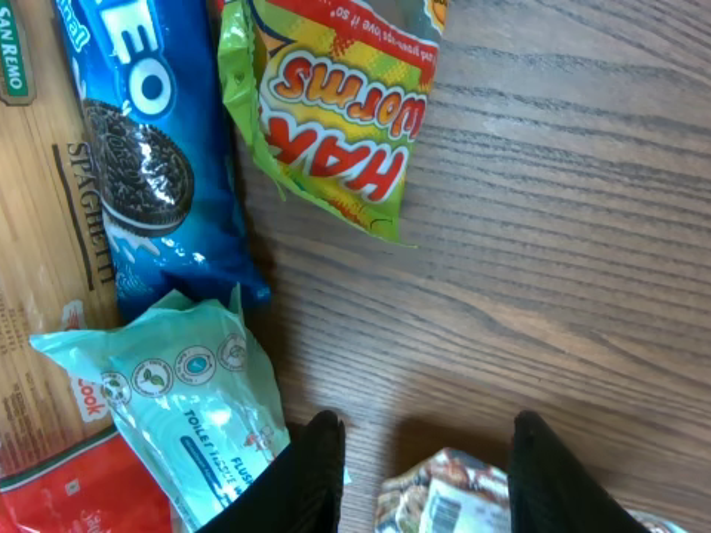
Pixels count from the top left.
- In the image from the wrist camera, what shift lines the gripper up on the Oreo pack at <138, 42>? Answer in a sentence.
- To point right at the Oreo pack at <138, 42>, I need to shift 3.5 inches to the left and 2.8 inches up.
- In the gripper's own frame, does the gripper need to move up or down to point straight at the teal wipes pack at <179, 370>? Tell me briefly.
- It's down in the gripper's frame.
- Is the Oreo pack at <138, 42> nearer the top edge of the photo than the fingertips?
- Yes.
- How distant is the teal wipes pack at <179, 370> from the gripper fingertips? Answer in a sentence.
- The teal wipes pack at <179, 370> sits 4.6 inches from the gripper's fingertips.
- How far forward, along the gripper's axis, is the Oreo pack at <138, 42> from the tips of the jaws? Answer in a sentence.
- The forward offset of the Oreo pack at <138, 42> from the gripper's fingertips along the gripper's pointing direction is 3.8 inches.
